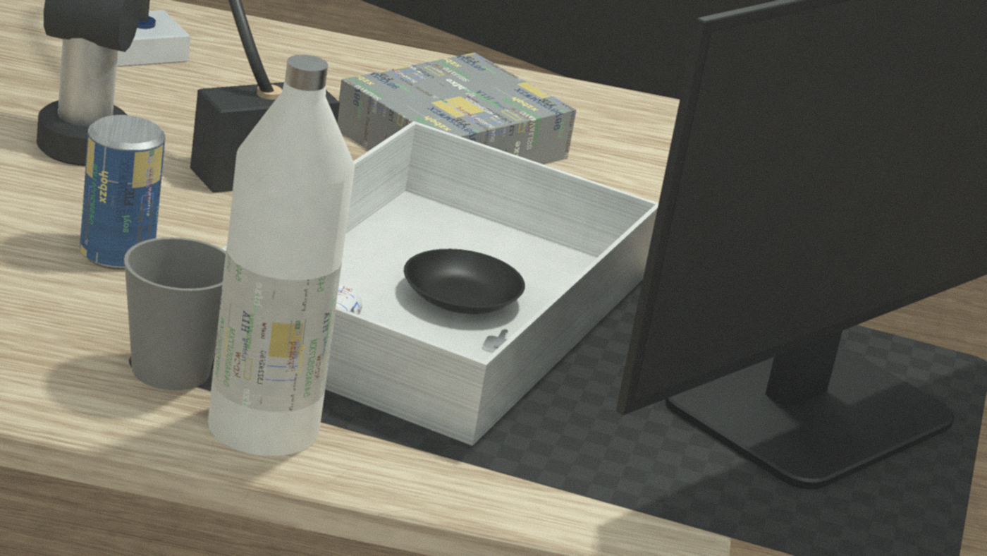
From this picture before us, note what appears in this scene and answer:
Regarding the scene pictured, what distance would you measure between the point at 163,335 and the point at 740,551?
1.832 meters

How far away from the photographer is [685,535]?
171.8 centimetres

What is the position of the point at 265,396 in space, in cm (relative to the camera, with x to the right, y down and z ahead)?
(-17.4, 9.0, 170.2)

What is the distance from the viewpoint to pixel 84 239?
6.408 feet

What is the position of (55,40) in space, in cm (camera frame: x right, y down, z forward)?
(-46.8, -25.3, 238.5)

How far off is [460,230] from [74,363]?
1.489 feet

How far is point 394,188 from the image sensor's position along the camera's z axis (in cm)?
215.0

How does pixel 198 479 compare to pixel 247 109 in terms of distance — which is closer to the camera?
pixel 198 479

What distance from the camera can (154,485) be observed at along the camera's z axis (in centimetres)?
169.8

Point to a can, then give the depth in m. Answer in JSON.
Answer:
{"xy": [120, 188], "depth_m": 1.916}

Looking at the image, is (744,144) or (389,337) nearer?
(744,144)

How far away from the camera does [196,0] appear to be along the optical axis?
5.122 metres

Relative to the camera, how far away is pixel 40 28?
7.901 feet

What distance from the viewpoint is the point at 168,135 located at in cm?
221.6

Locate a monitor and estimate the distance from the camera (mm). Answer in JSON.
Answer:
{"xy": [811, 225], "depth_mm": 1776}

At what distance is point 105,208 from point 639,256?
490 millimetres

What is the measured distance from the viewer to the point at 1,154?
212.4cm

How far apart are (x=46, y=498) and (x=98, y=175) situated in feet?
4.788
